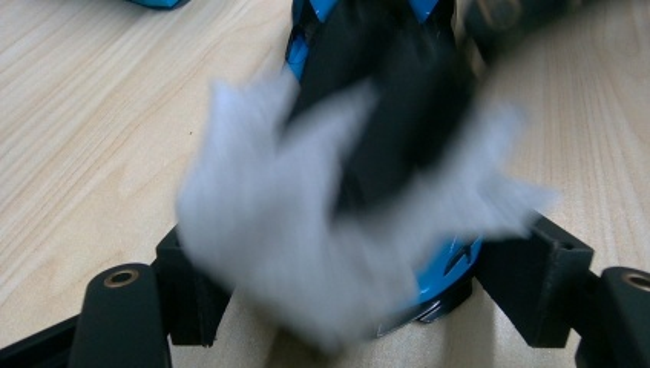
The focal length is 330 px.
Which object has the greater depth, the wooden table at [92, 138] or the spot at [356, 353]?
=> wooden table at [92, 138]
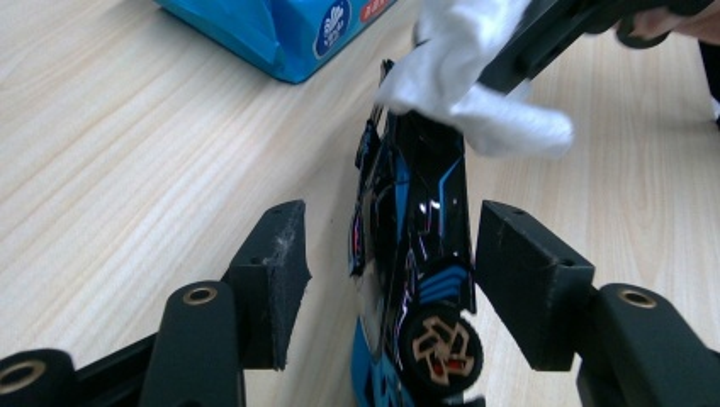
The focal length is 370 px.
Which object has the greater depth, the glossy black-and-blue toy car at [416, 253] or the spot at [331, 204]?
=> spot at [331, 204]
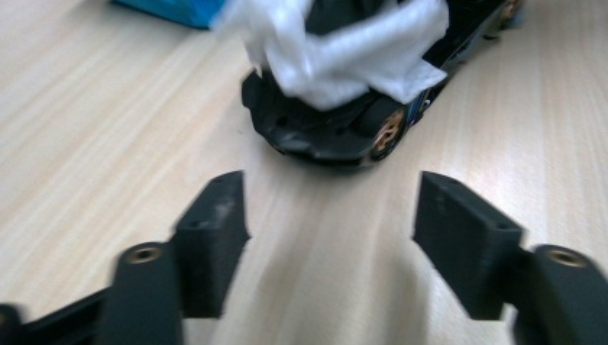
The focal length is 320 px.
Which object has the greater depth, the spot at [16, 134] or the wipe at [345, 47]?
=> spot at [16, 134]
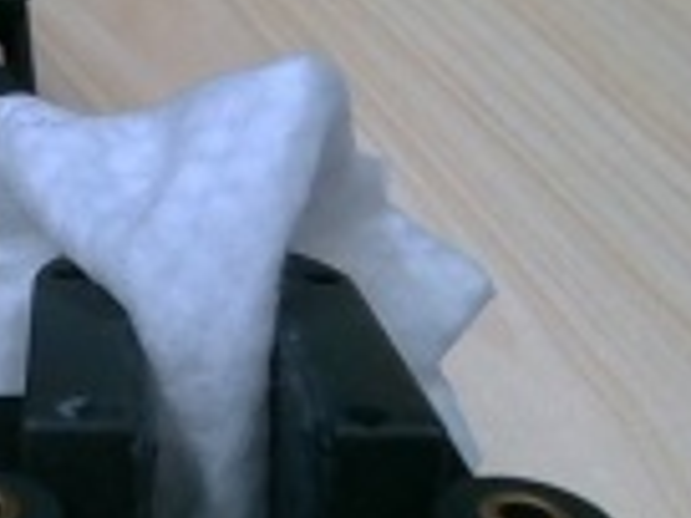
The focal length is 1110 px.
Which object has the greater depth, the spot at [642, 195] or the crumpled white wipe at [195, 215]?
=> spot at [642, 195]
